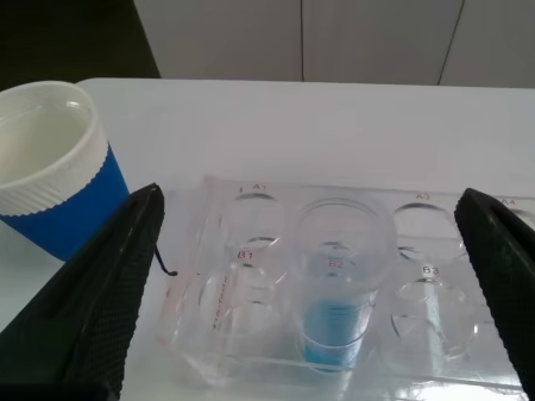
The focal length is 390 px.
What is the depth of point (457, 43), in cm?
99.8
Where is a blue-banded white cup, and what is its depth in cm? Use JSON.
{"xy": [23, 156], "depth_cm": 19.5}
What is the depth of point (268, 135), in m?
0.297
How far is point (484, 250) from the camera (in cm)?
10.2
